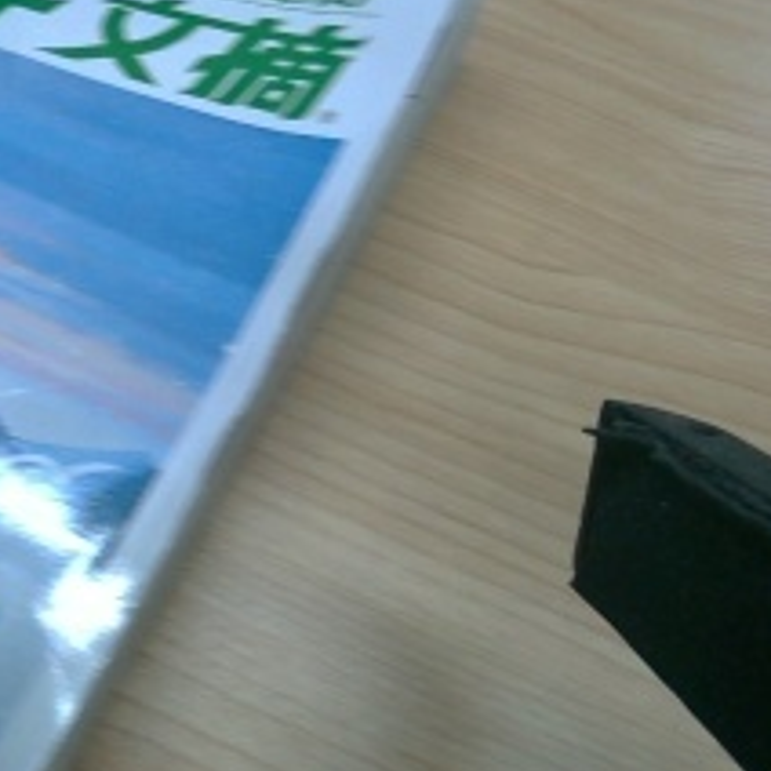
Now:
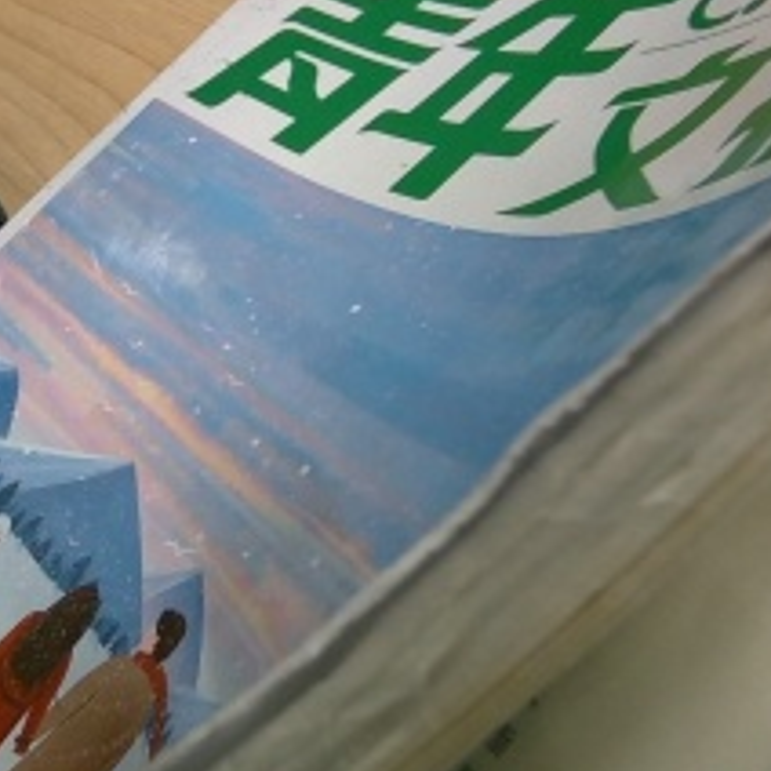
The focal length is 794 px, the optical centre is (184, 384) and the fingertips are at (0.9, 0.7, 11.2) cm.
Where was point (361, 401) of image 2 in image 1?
out of view
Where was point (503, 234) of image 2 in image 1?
[45, 63]
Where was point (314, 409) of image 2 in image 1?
out of view
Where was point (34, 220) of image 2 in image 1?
out of view
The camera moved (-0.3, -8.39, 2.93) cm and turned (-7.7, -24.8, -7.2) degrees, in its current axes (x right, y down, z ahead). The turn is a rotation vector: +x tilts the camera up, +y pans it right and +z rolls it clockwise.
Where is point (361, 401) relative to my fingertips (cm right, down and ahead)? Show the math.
Match in image 1: out of view, so can't triangulate
Depth by eye ≈ 14.3 cm
Right of the camera = (x − centre x) × depth ÷ focal length = (361 − 184) × 14.3 ÷ 794 = 3.2 cm
Down from the camera = (y − centre y) × depth ÷ focal length = (401 − 384) × 14.3 ÷ 794 = 0.3 cm
Offset = (right, down, depth) − fingertips = (3.2, 0.3, 14.3) − (0.9, 0.7, 11.2) = (2.3, -0.4, 3.1) cm
Between the fingers? no
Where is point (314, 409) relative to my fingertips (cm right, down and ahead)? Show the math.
Match in image 1: out of view, so can't triangulate
Depth by eye ≈ 14.6 cm
Right of the camera = (x − centre x) × depth ÷ focal length = (314 − 184) × 14.6 ÷ 794 = 2.4 cm
Down from the camera = (y − centre y) × depth ÷ focal length = (409 − 384) × 14.6 ÷ 794 = 0.5 cm
Offset = (right, down, depth) − fingertips = (2.4, 0.5, 14.6) − (0.9, 0.7, 11.2) = (1.5, -0.2, 3.4) cm
Between the fingers? no
